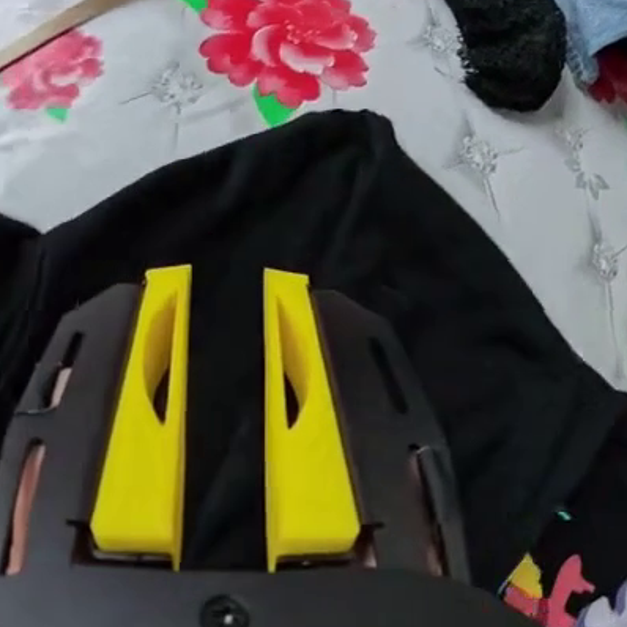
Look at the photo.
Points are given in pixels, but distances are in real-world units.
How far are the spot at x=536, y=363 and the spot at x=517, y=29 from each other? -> 381 mm
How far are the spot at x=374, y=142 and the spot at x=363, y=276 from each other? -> 113 mm
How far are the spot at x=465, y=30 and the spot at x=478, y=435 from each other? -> 443 mm
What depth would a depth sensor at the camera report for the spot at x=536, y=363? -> 346 mm
